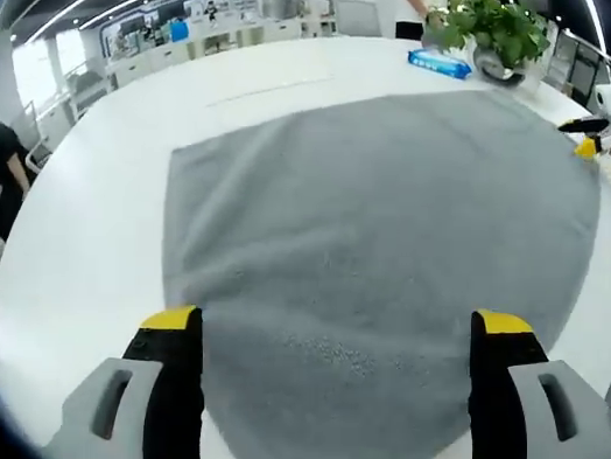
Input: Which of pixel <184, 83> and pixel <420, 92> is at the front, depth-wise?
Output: pixel <420, 92>
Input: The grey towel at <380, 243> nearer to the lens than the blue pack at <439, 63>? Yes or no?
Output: yes
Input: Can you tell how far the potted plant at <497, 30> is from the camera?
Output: 33.2 centimetres
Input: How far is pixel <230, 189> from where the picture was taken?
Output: 20.8 centimetres
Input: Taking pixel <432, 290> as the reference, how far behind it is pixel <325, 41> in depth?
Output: 59.9 centimetres
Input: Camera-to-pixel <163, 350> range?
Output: 7.8 centimetres
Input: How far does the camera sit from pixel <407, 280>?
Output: 14.5 centimetres
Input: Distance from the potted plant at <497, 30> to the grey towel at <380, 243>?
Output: 70.2 centimetres
